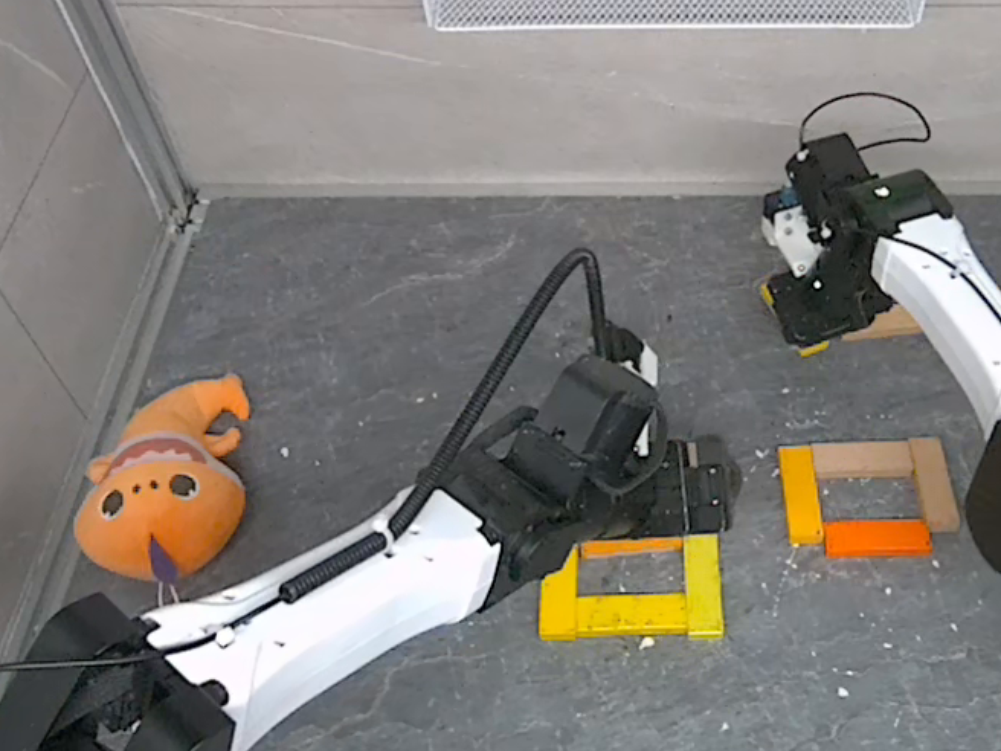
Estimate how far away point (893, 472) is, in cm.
99.8
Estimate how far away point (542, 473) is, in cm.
67.1
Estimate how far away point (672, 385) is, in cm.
107.2
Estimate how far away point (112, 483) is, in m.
0.902
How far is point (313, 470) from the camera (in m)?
1.010
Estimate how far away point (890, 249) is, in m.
0.818
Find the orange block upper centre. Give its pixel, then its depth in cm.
(869, 538), 96.6 cm
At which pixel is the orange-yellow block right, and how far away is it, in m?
(804, 498), 0.984 m
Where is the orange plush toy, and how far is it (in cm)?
(167, 507), 88.4 cm
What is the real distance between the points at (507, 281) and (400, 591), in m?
0.638
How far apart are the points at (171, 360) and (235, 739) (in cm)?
74.2
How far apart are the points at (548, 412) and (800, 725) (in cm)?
37.5
